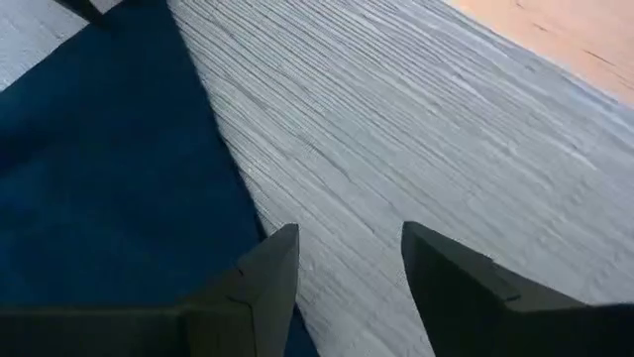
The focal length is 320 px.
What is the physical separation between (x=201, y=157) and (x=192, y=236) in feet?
0.138

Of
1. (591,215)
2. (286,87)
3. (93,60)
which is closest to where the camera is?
(591,215)

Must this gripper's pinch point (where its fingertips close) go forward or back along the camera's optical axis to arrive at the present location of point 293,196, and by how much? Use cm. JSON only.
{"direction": "forward", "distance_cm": 4.9}

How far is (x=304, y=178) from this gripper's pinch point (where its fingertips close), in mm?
55

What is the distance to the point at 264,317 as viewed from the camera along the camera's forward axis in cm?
6.3

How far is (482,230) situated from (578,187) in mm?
40

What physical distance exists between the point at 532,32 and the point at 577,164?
6.0cm

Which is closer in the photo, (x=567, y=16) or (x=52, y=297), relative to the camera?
(x=567, y=16)

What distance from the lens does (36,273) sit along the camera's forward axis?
19.0 centimetres

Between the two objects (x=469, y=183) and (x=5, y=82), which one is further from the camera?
(x=5, y=82)

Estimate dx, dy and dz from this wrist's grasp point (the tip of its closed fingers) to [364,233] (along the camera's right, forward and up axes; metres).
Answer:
(0.010, 0.039, -0.006)

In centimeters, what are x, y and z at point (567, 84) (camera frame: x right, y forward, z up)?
(10.4, 13.4, 4.0)

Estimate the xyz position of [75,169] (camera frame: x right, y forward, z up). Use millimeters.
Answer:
(-146, 191, 7)

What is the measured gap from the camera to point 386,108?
0.151 metres

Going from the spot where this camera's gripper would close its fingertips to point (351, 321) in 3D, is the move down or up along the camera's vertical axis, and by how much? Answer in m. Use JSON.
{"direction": "down", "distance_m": 0.046}

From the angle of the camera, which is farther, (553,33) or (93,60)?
(93,60)

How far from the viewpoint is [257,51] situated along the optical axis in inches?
6.72

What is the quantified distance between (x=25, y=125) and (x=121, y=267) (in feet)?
0.384

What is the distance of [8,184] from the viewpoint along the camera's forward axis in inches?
7.95

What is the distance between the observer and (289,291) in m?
0.087

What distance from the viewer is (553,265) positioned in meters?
0.129

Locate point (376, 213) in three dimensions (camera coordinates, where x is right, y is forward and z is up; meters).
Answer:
(0.026, 0.148, -0.015)

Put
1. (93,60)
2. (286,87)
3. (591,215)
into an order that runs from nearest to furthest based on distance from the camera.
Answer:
(591,215) → (286,87) → (93,60)

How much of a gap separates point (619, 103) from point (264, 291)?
156 mm

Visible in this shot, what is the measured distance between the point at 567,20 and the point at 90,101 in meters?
0.252

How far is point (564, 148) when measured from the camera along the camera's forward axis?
13.2 centimetres

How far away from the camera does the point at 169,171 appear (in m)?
0.176
